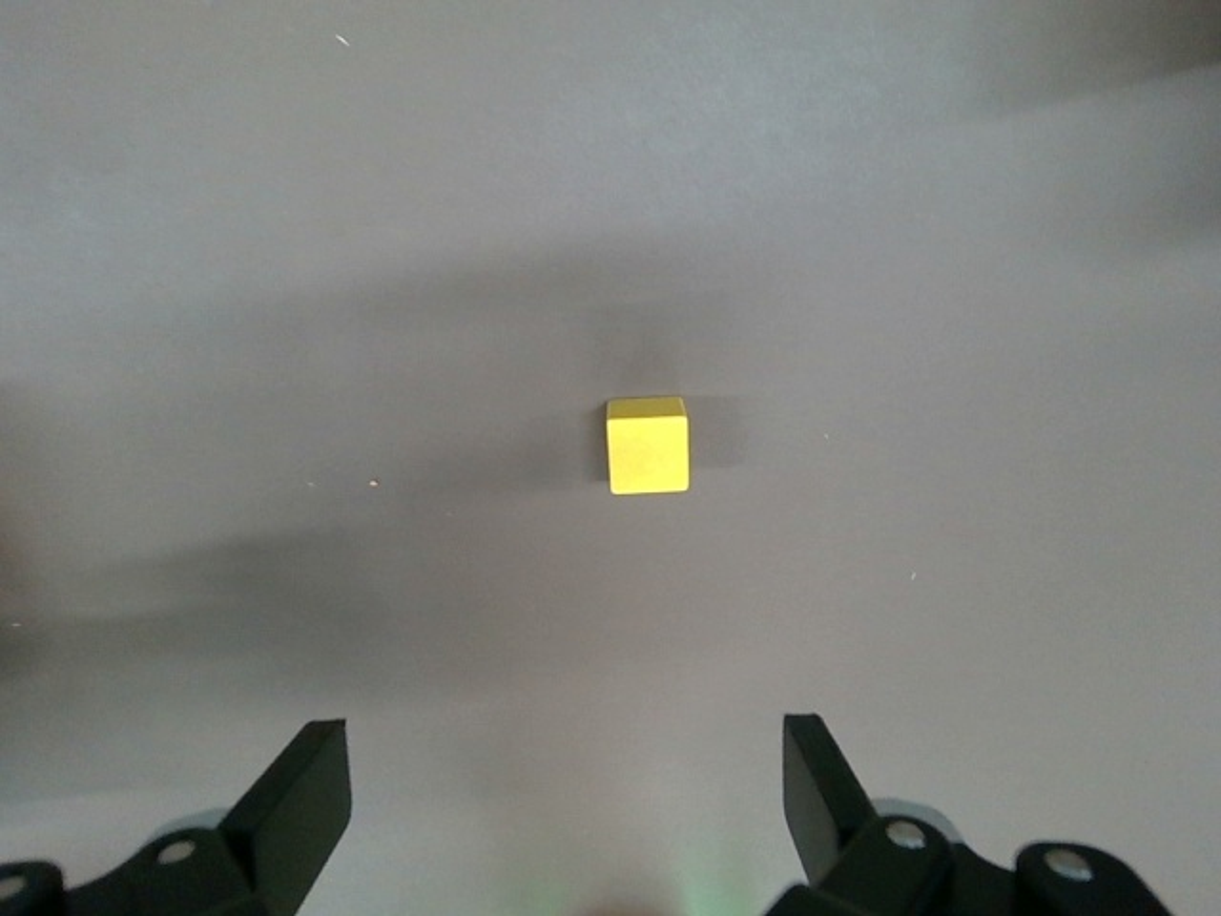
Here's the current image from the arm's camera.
Tell me if the yellow block would slide into a 0.8 inches opening without touching the sides.

no

So how far away from us is the yellow block in this picture in inches? Number only.

17.8

